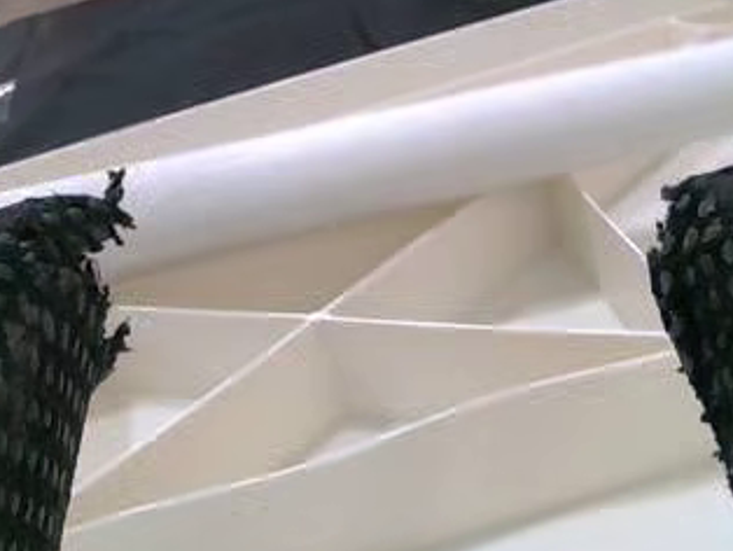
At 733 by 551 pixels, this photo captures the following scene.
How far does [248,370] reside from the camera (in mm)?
222

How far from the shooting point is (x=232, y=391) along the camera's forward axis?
0.720 ft

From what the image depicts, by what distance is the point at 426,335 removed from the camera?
228 millimetres

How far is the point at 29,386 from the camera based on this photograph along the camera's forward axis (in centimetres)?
7.7

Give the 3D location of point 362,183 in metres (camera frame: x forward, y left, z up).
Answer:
(0.251, 0.002, 0.024)

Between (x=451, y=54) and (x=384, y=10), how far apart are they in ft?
0.503

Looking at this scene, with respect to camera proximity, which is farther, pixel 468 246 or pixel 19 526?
pixel 468 246

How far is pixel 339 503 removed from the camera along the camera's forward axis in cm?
19.8

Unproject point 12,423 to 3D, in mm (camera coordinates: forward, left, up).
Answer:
(73, 27, -11)

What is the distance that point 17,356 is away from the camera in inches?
2.95

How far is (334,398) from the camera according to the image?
23.6cm

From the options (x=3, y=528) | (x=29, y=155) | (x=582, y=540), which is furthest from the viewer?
(x=29, y=155)

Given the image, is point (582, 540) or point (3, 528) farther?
point (582, 540)

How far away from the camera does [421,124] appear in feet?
0.824

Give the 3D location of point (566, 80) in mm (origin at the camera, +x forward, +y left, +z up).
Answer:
(252, -52, 51)

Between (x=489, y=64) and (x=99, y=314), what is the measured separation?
0.931 ft

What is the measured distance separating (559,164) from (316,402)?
89 mm

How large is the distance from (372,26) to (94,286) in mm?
403

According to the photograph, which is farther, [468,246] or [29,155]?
[29,155]

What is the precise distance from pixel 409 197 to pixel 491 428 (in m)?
0.078

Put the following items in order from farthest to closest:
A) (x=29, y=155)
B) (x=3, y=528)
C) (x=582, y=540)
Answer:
(x=29, y=155), (x=582, y=540), (x=3, y=528)

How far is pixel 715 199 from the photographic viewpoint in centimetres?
9.3

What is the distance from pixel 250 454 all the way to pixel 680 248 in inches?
5.68
